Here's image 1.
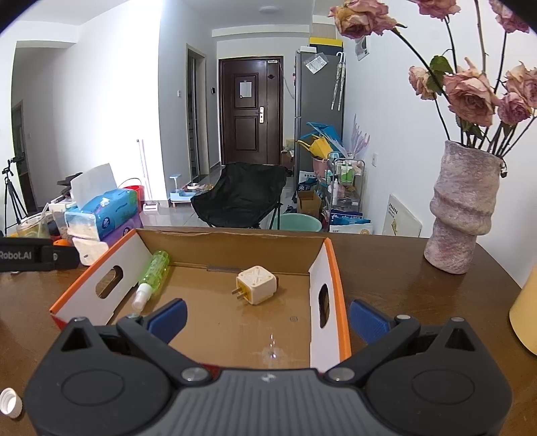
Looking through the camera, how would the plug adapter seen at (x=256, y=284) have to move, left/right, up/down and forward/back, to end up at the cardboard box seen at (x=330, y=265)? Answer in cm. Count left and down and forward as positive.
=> -9.4, -2.7, -1.7
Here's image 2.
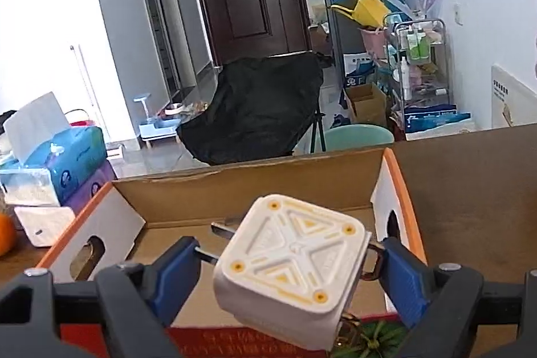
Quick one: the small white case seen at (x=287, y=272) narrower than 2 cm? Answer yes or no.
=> No.
